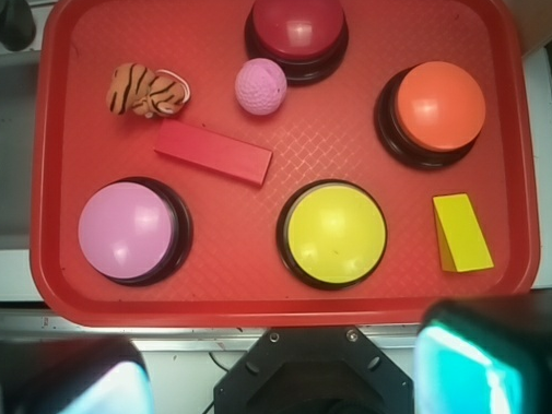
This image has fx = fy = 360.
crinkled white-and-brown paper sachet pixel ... Crinkled white-and-brown paper sachet not found.
small plush tiger pixel ... <147, 92>
red block in view ... True.
red tray (x, y) ... <63, 126>
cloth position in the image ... Not in the image.
yellow wedge position in the image ... <461, 234>
